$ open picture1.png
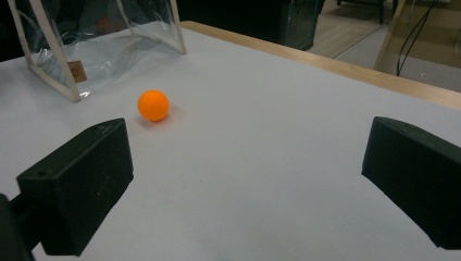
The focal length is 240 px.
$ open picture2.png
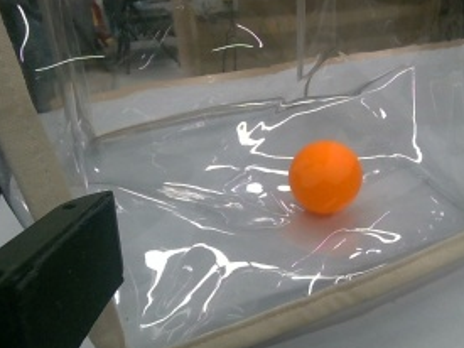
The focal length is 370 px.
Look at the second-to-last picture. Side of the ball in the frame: left.
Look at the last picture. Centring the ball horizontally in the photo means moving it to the left.
